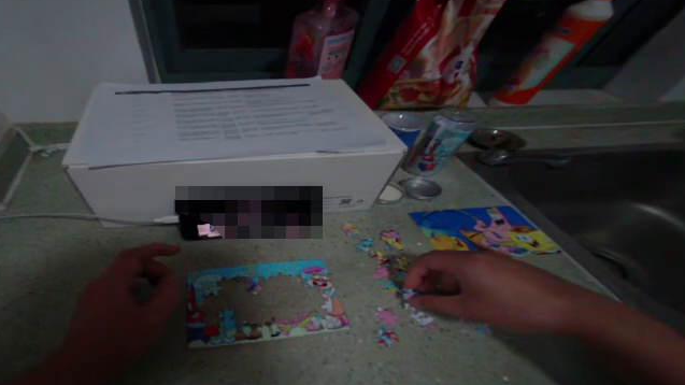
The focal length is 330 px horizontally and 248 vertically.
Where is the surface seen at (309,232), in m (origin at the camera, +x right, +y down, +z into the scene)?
(-0.039, 0.062, 0.389)

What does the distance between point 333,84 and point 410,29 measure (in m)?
0.17

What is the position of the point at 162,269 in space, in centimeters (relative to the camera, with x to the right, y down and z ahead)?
(-15.8, 9.1, 26.0)

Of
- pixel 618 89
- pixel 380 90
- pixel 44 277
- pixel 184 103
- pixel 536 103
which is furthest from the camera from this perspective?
pixel 618 89

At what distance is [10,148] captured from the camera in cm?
37.9

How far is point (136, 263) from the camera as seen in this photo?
245mm

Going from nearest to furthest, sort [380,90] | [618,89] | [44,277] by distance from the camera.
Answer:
[44,277] < [380,90] < [618,89]

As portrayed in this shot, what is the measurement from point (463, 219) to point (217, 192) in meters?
0.33

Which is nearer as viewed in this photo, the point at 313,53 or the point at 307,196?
the point at 307,196

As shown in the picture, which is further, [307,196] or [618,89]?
[618,89]

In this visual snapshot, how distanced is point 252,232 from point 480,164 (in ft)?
1.38

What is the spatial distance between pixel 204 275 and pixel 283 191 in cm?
15.3

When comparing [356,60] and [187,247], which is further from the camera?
[356,60]

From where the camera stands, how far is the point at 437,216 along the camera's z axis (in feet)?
1.60

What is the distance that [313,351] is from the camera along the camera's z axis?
285 millimetres

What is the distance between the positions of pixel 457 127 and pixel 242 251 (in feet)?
1.16

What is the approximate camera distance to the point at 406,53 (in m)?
0.57

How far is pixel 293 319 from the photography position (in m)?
0.30

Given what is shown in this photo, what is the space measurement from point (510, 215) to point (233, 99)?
419mm

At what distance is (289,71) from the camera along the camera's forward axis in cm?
53.9

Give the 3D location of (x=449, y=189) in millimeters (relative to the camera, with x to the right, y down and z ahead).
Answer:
(147, -1, 549)

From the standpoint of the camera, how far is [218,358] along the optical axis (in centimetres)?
25.7

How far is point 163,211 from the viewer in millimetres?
331
